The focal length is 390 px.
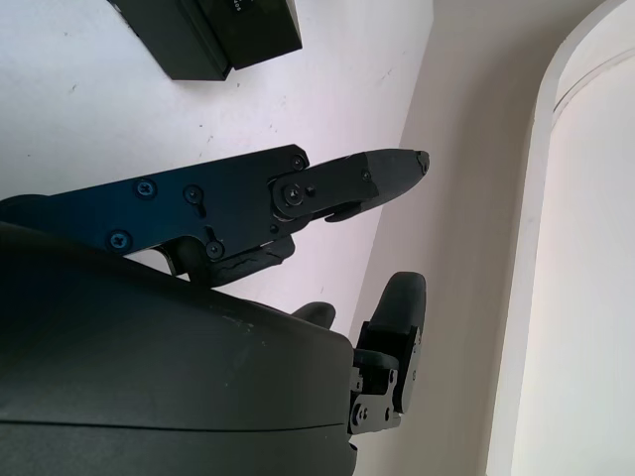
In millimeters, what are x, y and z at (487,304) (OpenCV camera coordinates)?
(224, 91, 539)

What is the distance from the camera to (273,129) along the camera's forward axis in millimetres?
348

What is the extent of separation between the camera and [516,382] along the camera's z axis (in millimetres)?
444

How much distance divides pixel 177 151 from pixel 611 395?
0.588 metres

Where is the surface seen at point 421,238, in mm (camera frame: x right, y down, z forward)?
(147, -1, 600)

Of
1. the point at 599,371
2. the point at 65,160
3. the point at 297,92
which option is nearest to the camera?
the point at 65,160

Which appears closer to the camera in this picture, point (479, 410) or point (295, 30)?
point (295, 30)

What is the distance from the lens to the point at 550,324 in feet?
1.773

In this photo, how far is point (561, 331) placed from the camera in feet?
1.755

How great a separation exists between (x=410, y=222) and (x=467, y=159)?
0.145 meters

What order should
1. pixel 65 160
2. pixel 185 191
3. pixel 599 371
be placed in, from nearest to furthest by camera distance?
1. pixel 185 191
2. pixel 65 160
3. pixel 599 371

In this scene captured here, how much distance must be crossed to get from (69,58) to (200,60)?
0.204 feet

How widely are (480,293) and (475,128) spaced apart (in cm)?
28.3

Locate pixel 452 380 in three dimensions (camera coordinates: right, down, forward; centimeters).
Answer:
(16.8, 18.7, 51.4)

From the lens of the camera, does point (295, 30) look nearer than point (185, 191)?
No

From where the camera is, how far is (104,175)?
21.1 cm

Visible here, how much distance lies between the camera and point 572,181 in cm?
61.2

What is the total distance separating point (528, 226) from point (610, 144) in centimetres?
26.7

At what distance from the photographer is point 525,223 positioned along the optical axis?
0.509 m

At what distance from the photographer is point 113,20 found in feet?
0.647

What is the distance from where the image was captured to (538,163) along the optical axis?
1.763 ft

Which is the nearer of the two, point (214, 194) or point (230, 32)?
point (214, 194)

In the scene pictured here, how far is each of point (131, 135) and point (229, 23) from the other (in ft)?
0.272
